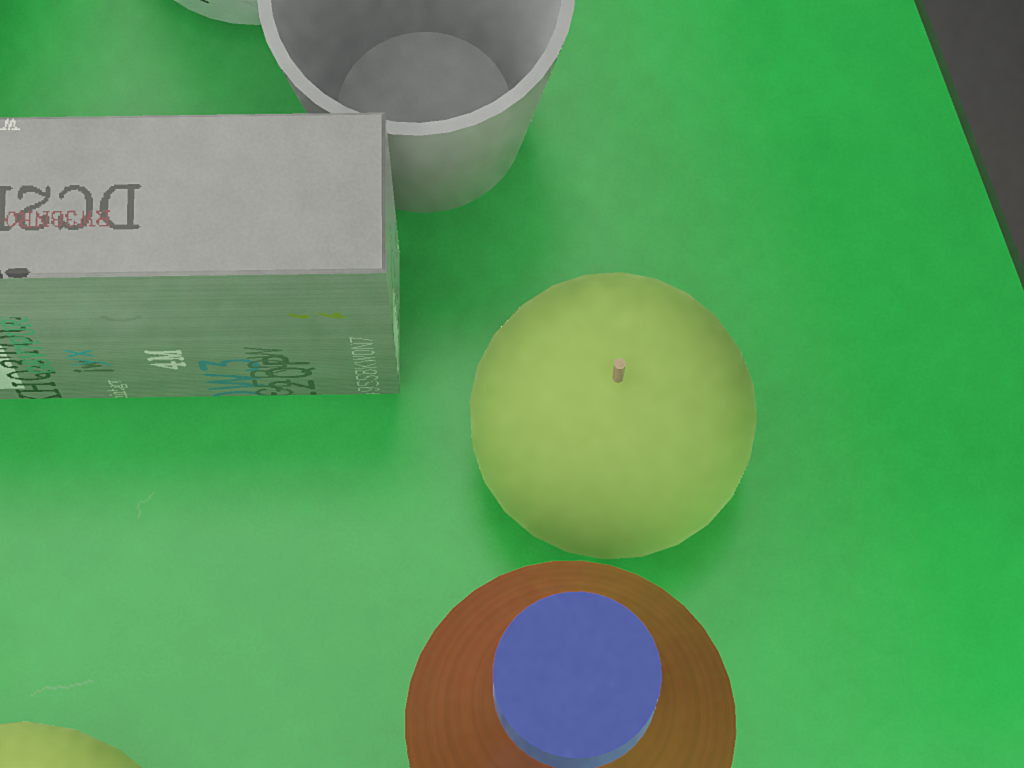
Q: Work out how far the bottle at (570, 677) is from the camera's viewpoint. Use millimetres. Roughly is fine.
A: Close to 499 mm.
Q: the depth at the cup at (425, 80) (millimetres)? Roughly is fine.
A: Around 701 mm.
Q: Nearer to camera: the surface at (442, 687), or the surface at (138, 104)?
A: It looks like the surface at (442, 687) is nearer.
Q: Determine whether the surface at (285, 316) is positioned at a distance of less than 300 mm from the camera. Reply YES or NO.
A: NO.
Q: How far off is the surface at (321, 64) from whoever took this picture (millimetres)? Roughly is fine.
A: 680 mm from the camera.
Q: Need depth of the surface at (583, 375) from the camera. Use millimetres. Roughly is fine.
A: Estimated at 620 mm.
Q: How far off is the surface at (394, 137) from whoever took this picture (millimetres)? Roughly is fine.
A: About 621 mm from the camera.
